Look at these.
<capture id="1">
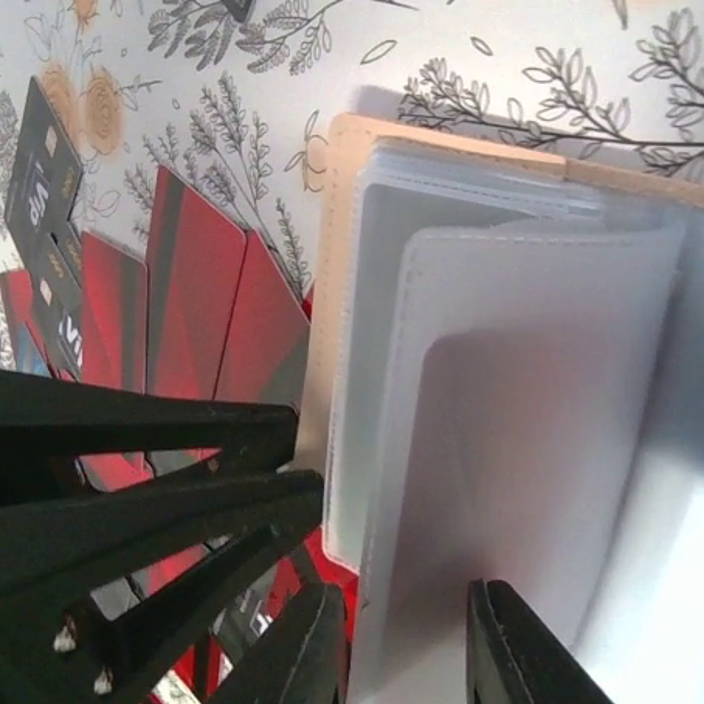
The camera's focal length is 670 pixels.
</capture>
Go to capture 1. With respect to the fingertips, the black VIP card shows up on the left side of the frame.
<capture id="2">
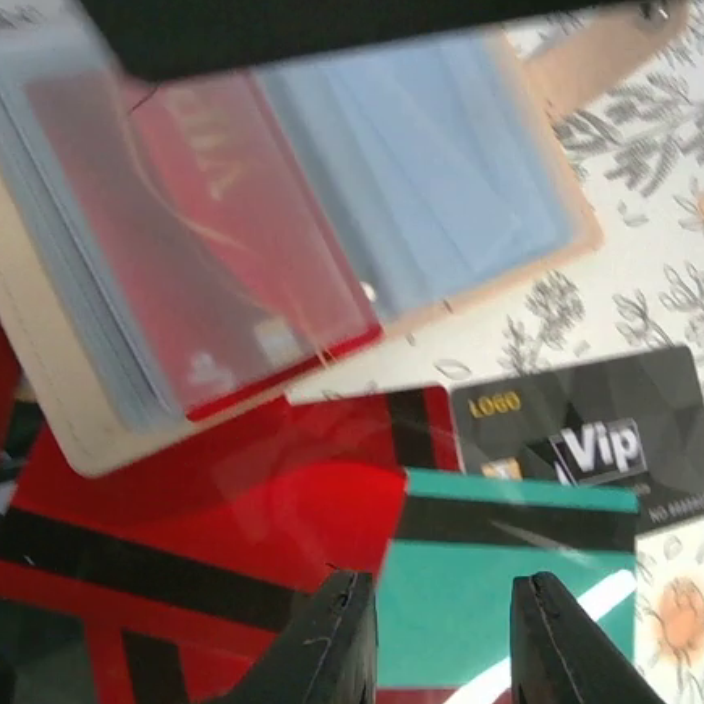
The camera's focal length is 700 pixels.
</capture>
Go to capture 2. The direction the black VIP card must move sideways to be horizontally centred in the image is left.
